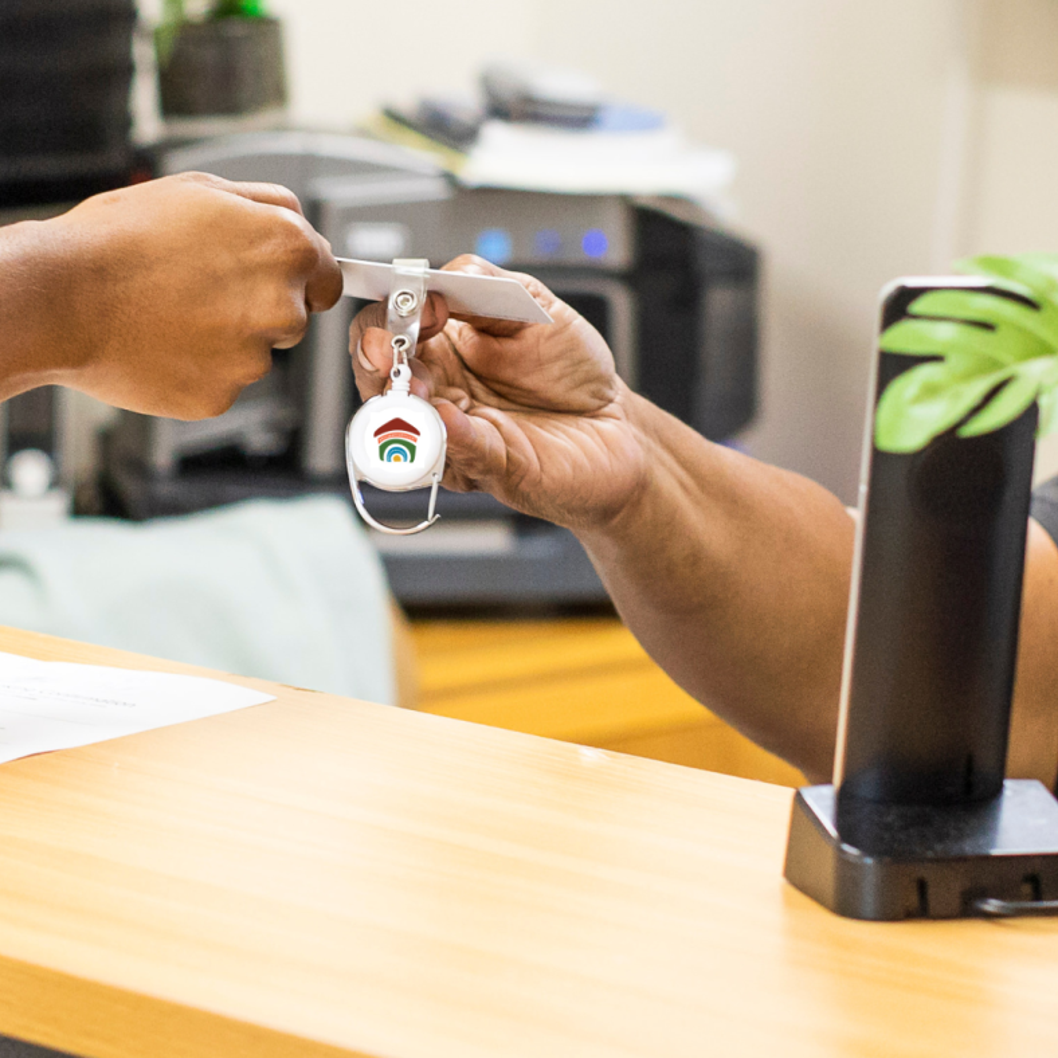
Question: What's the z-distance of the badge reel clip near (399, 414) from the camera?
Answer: 1002 mm

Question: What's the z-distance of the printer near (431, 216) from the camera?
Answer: 2088 mm

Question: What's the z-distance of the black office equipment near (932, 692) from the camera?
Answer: 916 mm

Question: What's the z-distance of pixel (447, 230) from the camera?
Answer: 2098 mm

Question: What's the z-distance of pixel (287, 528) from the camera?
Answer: 1876 mm

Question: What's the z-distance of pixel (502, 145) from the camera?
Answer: 2137 mm

